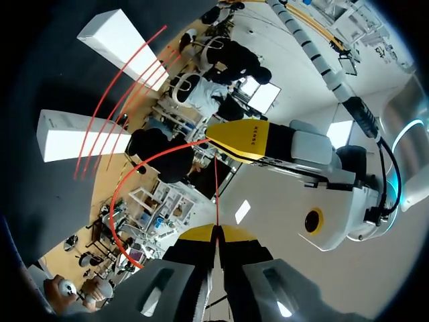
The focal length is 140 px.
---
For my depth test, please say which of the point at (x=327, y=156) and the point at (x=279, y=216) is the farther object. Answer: the point at (x=279, y=216)
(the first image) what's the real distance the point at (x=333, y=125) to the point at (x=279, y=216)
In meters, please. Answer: 1.98 meters
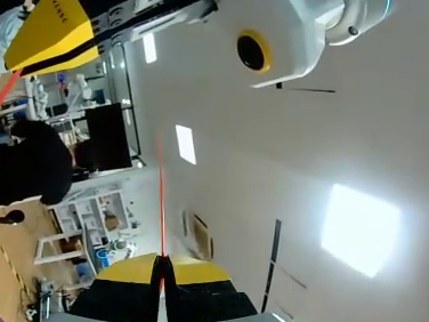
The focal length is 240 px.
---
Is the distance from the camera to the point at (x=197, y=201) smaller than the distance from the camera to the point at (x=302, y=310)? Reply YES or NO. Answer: NO
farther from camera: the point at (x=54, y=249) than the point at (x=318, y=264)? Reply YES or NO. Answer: YES
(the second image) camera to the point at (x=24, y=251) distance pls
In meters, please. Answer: 1.97 meters
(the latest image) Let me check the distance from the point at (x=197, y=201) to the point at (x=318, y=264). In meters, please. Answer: 2.55 meters
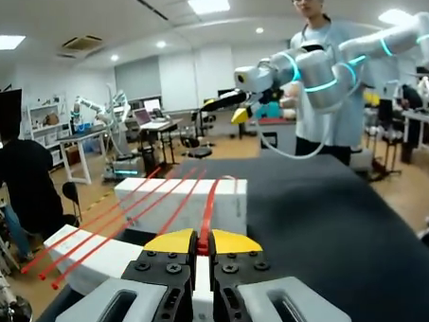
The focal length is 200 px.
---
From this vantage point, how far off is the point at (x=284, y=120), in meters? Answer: 1.85 meters
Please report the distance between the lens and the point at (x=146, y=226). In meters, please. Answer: 0.42 meters
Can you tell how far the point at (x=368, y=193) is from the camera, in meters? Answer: 0.45 meters
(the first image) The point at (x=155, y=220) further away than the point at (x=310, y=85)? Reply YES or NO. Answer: YES
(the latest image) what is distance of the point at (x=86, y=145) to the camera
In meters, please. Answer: 4.69 meters
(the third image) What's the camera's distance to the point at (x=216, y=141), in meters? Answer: 4.56 meters
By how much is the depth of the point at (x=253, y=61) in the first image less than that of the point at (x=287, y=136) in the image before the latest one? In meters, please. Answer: 0.90 meters
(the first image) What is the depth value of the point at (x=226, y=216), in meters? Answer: 4.56 meters
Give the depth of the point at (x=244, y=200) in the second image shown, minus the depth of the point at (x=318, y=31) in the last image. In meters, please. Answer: 2.12 meters
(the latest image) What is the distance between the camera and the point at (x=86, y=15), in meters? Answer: 1.93 meters
